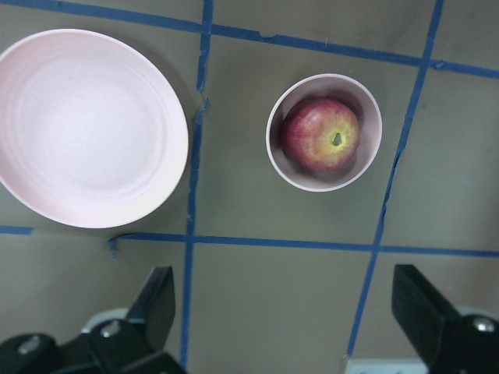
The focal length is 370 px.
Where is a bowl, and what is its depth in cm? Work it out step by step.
Location: (338, 87)
Edge pixels: (323, 73), (323, 191)
Apparent size = 191 - 73 = 118 px
True size ≈ 12.0 cm
Distance from the camera = focal length · true size / apparent size = 370 · 12.0 / 118 = 37.6 cm
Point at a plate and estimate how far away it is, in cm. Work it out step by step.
Location: (94, 142)
Edge pixels: (93, 32), (93, 227)
Apparent size = 227 - 32 = 195 px
True size ≈ 20.0 cm
Distance from the camera = focal length · true size / apparent size = 370 · 20.0 / 195 = 37.9 cm
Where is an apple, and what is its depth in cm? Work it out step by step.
Location: (320, 134)
Edge pixels: (286, 116), (355, 150)
Apparent size = √((355 - 286)² + (150 - 116)²) = 77 px
True size ≈ 7.8 cm
Distance from the camera = focal length · true size / apparent size = 370 · 7.8 / 77 = 37.5 cm
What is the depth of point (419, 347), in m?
0.12
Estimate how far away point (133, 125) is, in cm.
38.6
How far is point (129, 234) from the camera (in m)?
0.43
